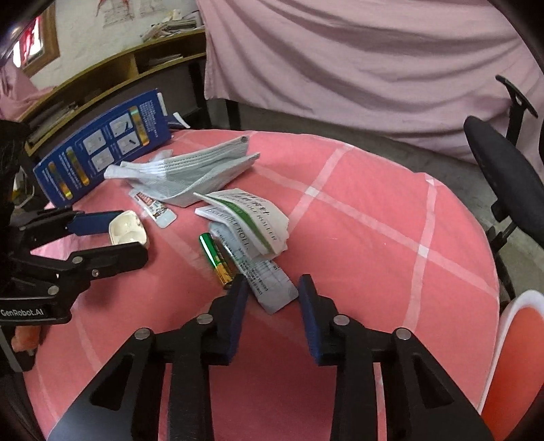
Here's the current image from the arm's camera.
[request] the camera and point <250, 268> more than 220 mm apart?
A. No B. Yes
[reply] A. No
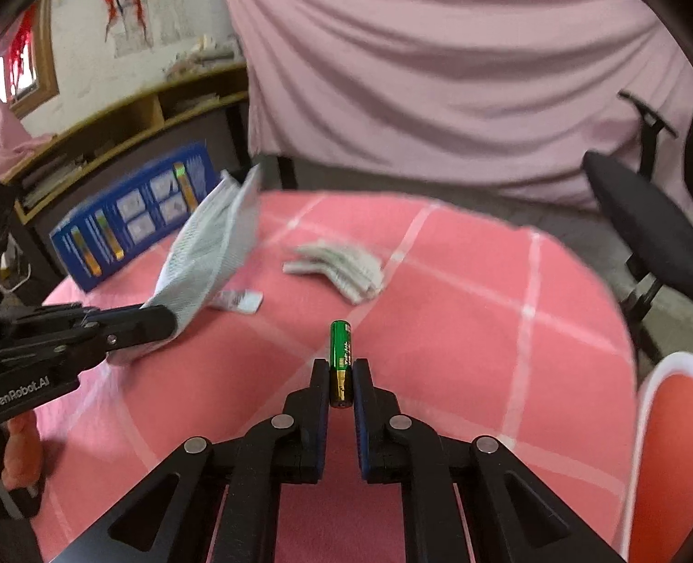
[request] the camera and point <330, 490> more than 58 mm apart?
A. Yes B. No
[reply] A. Yes
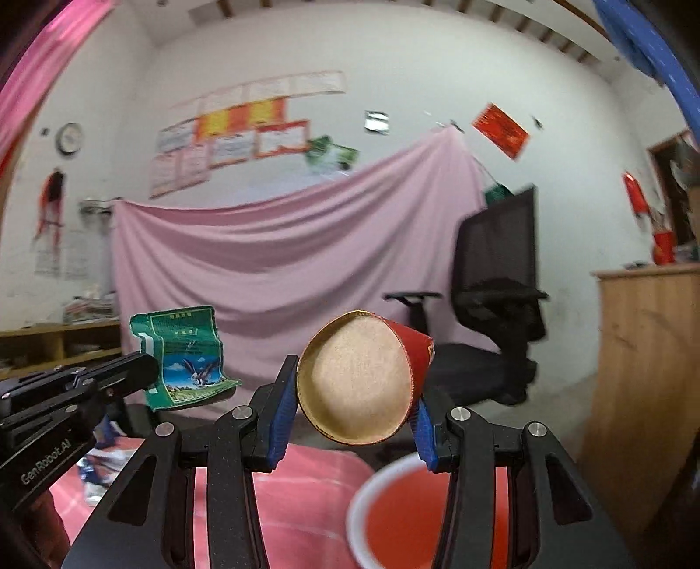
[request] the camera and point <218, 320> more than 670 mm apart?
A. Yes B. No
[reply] A. Yes
